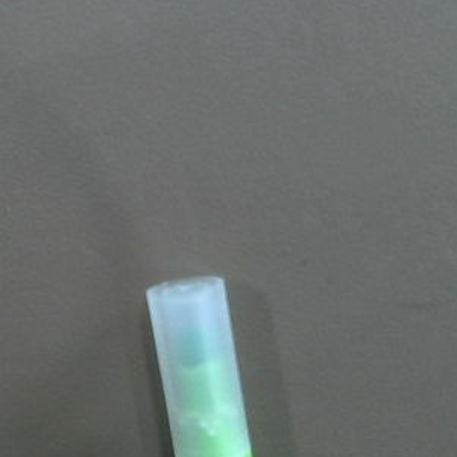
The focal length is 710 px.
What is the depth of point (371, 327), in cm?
15.0
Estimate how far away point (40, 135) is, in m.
0.145
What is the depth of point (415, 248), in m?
0.148
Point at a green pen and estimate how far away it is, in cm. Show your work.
Location: (187, 310)
Edges: (173, 440), (246, 428)
Span in the image = sqrt((246 - 173)**2 + (440 - 428)**2) = 74 px
True span ~ 1.5 cm
Depth = focal length * true span / span in the image = 710 * 1.5 / 74 = 14.4 cm
